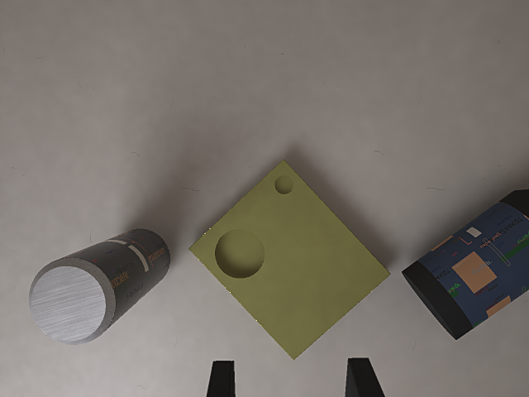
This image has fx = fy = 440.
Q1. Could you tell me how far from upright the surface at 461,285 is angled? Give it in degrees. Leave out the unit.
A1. 71

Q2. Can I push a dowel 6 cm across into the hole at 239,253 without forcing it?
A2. nope

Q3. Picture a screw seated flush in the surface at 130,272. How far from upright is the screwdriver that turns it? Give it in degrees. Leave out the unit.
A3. 90

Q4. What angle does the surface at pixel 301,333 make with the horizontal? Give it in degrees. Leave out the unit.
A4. 0

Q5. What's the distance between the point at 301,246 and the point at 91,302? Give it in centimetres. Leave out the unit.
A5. 17

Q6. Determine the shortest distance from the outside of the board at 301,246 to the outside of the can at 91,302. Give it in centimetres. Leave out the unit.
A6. 2

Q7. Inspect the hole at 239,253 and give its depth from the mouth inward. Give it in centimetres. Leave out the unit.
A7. 1

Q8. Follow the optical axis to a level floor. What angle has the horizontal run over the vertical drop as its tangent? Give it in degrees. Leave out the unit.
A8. 5

